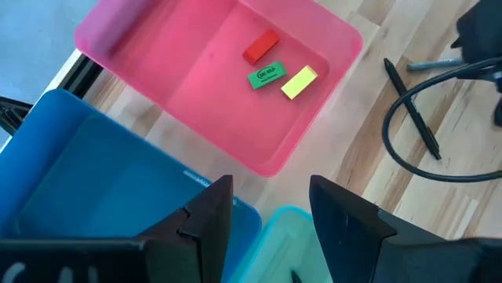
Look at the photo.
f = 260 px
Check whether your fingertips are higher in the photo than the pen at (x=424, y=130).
no
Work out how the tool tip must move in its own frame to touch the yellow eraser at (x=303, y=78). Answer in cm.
right 5.4 centimetres, up 2.3 centimetres and forward 23.5 centimetres
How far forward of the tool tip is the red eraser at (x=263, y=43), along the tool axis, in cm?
25.3 centimetres
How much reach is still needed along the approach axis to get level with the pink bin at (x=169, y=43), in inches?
10.1 inches
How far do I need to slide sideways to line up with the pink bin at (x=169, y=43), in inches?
left 4.7 inches
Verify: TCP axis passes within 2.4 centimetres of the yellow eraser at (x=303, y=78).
no
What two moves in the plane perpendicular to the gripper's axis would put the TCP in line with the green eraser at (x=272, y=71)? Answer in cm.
right 1.4 centimetres and up 3.1 centimetres
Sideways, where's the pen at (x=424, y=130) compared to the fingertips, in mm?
right 208 millimetres
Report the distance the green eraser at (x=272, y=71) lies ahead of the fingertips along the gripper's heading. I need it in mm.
238 millimetres
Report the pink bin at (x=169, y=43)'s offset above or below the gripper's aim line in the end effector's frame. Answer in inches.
up 2.6 inches
